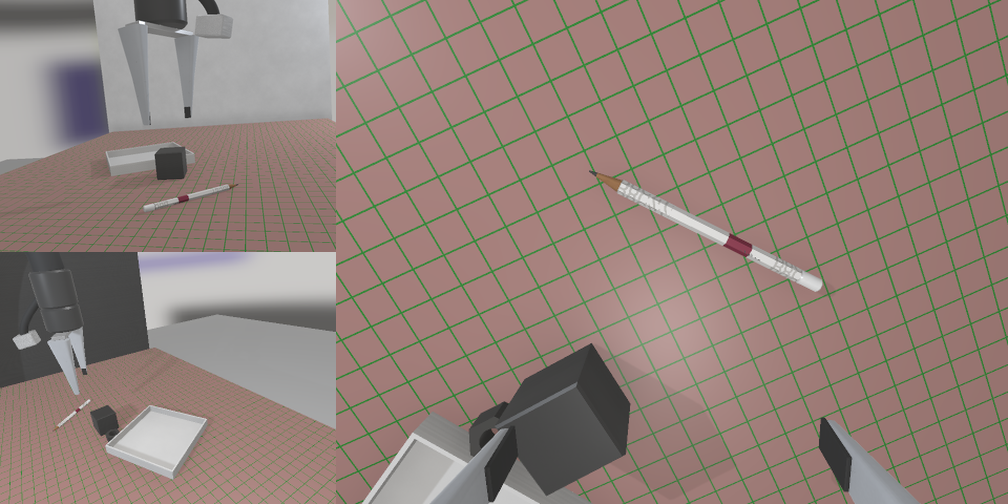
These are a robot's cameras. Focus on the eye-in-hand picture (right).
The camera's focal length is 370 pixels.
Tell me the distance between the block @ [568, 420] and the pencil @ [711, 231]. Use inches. 4.2 inches
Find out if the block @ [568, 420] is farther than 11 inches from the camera no
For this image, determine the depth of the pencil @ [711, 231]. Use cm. 18.3 centimetres
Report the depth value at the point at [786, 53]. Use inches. 6.9 inches
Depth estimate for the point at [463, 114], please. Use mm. 172 millimetres
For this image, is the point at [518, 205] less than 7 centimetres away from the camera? no
